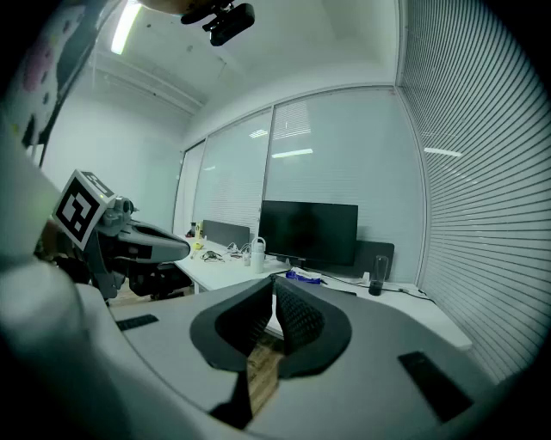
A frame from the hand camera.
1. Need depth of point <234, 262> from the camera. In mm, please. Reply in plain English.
Along the camera's viewing axis, point <234, 262> is 874 millimeters out.
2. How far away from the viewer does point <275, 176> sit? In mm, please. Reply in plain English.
In this image, the depth of point <275, 176> is roughly 1143 millimeters.
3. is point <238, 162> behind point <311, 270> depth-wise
yes
